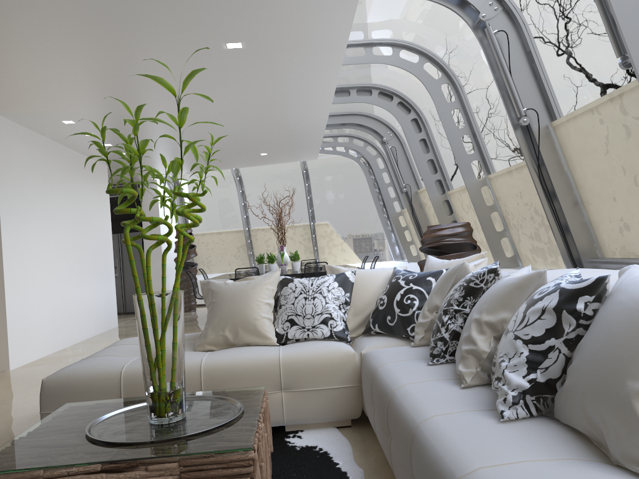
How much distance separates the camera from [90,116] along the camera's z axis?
6.71 metres

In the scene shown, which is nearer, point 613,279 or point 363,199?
point 613,279

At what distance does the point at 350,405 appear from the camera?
127 inches

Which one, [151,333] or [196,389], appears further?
[196,389]

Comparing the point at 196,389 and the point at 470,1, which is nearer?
the point at 196,389

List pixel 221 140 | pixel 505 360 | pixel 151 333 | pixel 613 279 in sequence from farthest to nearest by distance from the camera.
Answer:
pixel 221 140 → pixel 613 279 → pixel 151 333 → pixel 505 360

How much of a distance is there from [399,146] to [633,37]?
6106 millimetres

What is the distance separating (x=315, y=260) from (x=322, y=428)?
367 inches

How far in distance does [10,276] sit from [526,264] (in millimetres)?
5717

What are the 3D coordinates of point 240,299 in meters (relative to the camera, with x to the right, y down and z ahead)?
(-0.52, 0.39, 3.64)

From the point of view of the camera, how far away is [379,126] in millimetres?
8935

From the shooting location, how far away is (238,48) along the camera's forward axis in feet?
16.0

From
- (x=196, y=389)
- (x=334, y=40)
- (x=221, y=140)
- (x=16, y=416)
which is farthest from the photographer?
(x=221, y=140)

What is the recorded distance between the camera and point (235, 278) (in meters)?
7.95

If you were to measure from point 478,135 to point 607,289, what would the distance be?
449 centimetres

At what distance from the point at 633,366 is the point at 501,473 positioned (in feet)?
1.37

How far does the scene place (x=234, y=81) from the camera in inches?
227

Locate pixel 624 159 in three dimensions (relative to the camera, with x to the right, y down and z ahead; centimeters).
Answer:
(199, -52, 360)

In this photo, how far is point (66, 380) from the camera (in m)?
3.17

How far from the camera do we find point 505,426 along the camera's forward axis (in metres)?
1.67

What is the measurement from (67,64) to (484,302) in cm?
437

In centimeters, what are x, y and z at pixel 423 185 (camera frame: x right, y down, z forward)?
(164, -85, 871)

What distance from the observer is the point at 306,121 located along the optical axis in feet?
25.6
